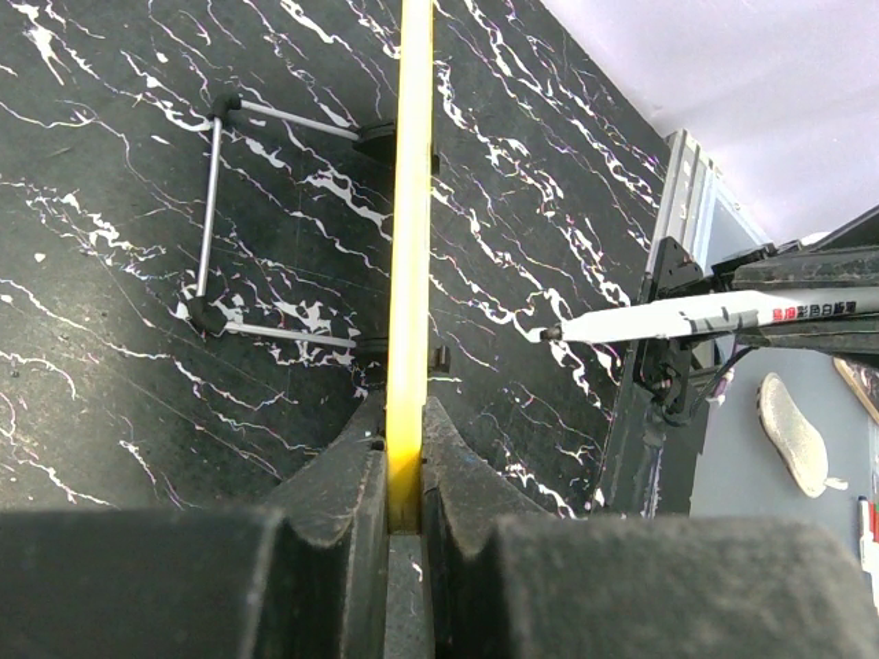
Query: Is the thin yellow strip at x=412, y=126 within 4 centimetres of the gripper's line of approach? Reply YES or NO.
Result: NO
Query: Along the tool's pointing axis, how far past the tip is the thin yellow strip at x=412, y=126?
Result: About 3.1 centimetres.
